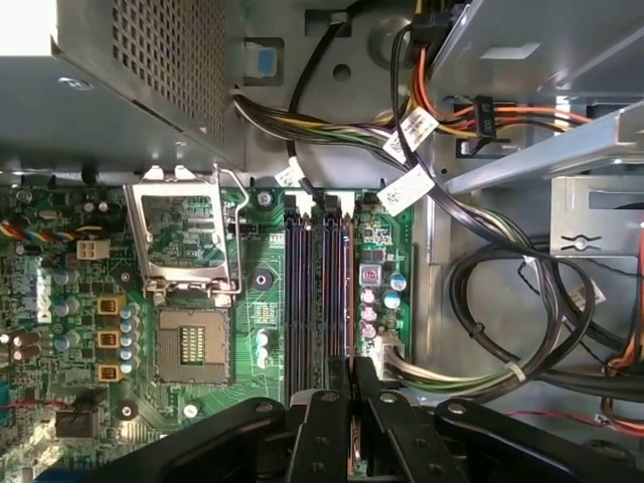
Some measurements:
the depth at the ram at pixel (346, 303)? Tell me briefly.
209 millimeters or so.
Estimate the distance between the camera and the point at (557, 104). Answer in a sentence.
The depth is 206 millimeters.
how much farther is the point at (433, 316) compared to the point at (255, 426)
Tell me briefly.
127 millimeters farther.
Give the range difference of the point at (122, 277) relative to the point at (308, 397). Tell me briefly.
Approximately 96 millimeters.
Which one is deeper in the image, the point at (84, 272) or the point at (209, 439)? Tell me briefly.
Probably the point at (84, 272).
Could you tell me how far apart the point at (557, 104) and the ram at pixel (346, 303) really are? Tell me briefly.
~152 millimeters
